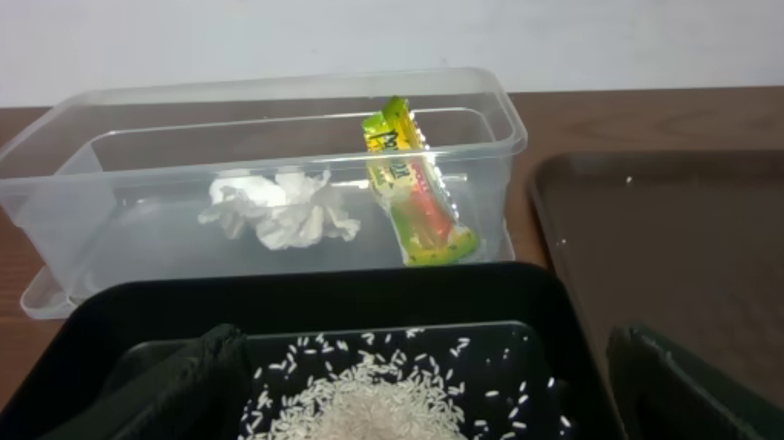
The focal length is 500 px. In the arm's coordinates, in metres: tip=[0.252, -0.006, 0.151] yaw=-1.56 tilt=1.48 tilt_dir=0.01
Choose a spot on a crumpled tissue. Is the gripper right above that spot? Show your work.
Crumpled tissue: pixel (283, 209)
Going straight down, the gripper lands: below the image
Offset right in the image ≈ -0.088 m
Offset up in the image ≈ 0.189 m
Image right, in the arm's axes = (cos(yaw), sin(yaw)) = (cos(-1.56), sin(-1.56)) = (0.011, -1.000)
Image up, in the arm's axes = (-sin(yaw), cos(yaw)) = (1.000, 0.011)
Move = offset right × image right + offset up × image up = -0.088 × (0.011, -1.000) + 0.189 × (1.000, 0.011) = (0.188, 0.090) m
New position = tip + move = (0.252, -0.006) + (0.188, 0.090) = (0.440, 0.084) m
Length of the move = √(0.188² + 0.090²) = 0.208 m
Lined up (within 0.02 m)? 0.208 ≥ 0.02, so no
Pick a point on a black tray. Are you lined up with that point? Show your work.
Black tray: pixel (114, 318)
Going straight down, the gripper lands: below the image
Offset right in the image ≈ -0.180 m
Offset up in the image ≈ 0.137 m
Image right, in the arm's axes = (cos(yaw), sin(yaw)) = (cos(-1.56), sin(-1.56)) = (0.011, -1.000)
Image up, in the arm's axes = (-sin(yaw), cos(yaw)) = (1.000, 0.011)
Move = offset right × image right + offset up × image up = -0.180 × (0.011, -1.000) + 0.137 × (1.000, 0.011) = (0.135, 0.182) m
New position = tip + move = (0.252, -0.006) + (0.135, 0.182) = (0.387, 0.176) m
Length of the move = √(0.135² + 0.182²) = 0.227 m
Lined up (within 0.02 m)? 0.227 ≥ 0.02, so no
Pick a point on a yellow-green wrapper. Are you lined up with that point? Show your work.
Yellow-green wrapper: pixel (413, 184)
Going straight down, the gripper lands: below the image
Offset right in the image ≈ -0.007 m
Offset up in the image ≈ 0.197 m
Image right, in the arm's axes = (cos(yaw), sin(yaw)) = (cos(-1.56), sin(-1.56)) = (0.011, -1.000)
Image up, in the arm's axes = (-sin(yaw), cos(yaw)) = (1.000, 0.011)
Move = offset right × image right + offset up × image up = -0.007 × (0.011, -1.000) + 0.197 × (1.000, 0.011) = (0.197, 0.009) m
New position = tip + move = (0.252, -0.006) + (0.197, 0.009) = (0.449, 0.003) m
Length of the move = √(0.197² + 0.009²) = 0.197 m
Lined up (within 0.02 m)? 0.197 ≥ 0.02, so no
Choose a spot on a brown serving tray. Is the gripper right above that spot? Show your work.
Brown serving tray: pixel (729, 249)
Going straight down, the gripper lands: below the image
Offset right in the image ≈ 0.219 m
Offset up in the image ≈ 0.214 m
Image right, in the arm's axes = (cos(yaw), sin(yaw)) = (cos(-1.56), sin(-1.56)) = (0.011, -1.000)
Image up, in the arm's axes = (-sin(yaw), cos(yaw)) = (1.000, 0.011)
Move = offset right × image right + offset up × image up = 0.219 × (0.011, -1.000) + 0.214 × (1.000, 0.011) = (0.216, -0.217) m
New position = tip + move = (0.252, -0.006) + (0.216, -0.217) = (0.468, -0.223) m
Length of the move = √(0.216² + (-0.217)²) = 0.306 m
Lined up (within 0.02 m)? 0.306 ≥ 0.02, so no
